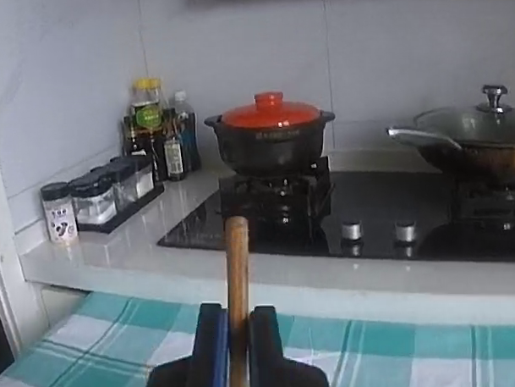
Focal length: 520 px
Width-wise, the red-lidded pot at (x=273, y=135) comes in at 8.4 in.
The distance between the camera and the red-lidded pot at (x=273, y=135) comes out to 36.7 in.
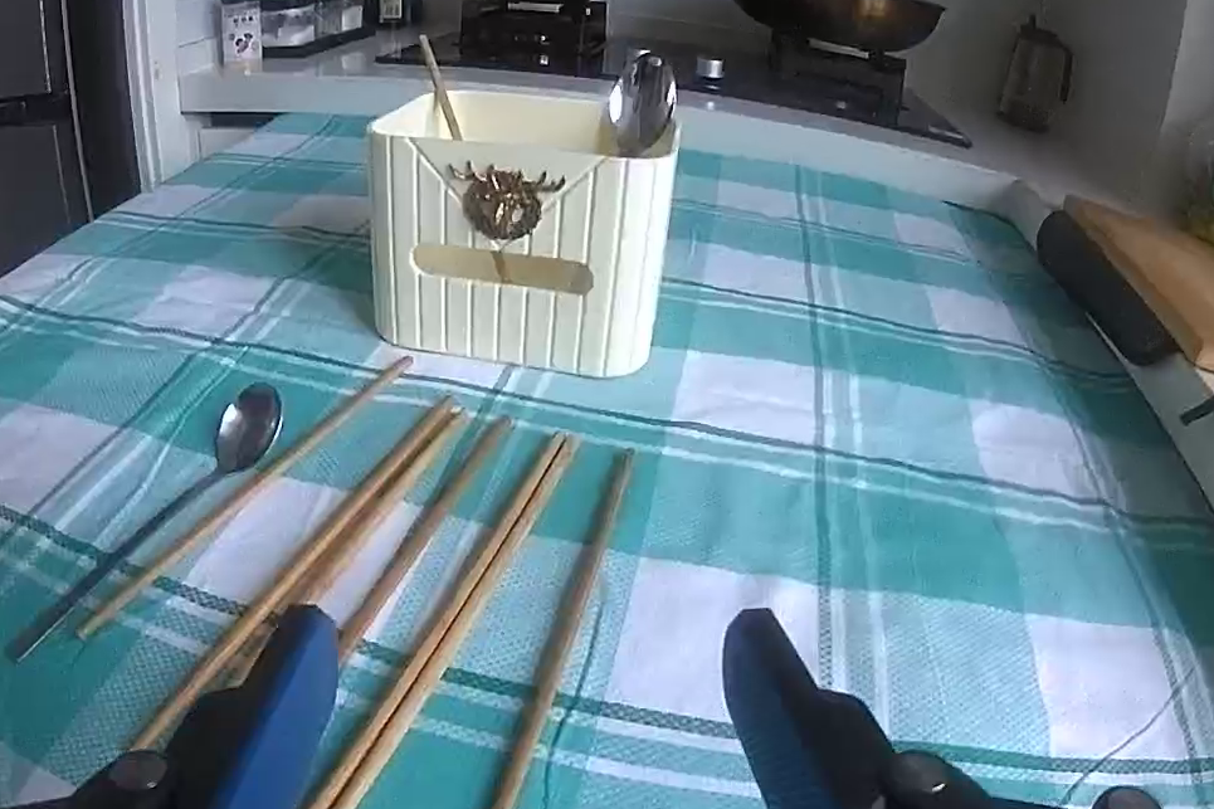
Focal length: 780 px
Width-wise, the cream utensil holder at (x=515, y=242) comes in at 6.2 in.
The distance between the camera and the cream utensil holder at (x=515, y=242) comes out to 15.4 in.
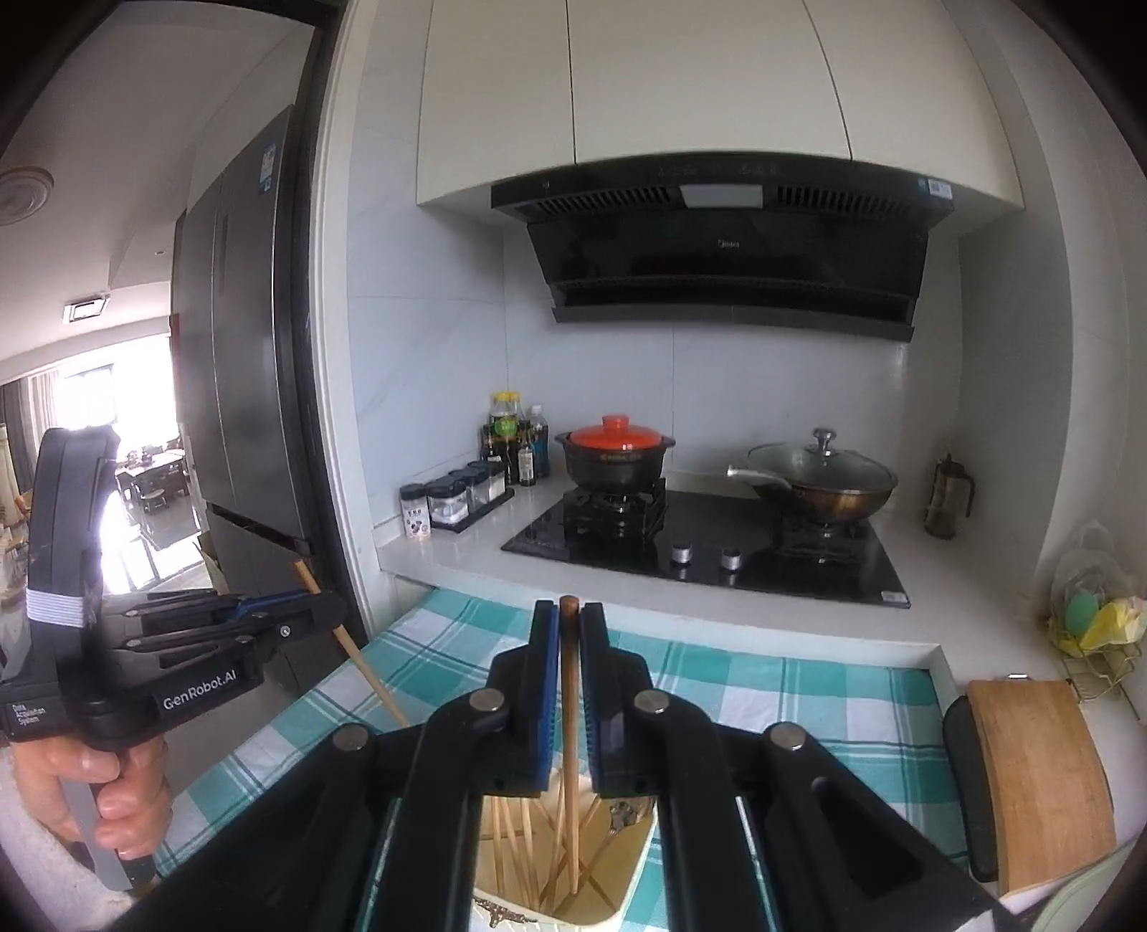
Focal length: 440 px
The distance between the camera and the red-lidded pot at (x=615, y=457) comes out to 33.2 in.
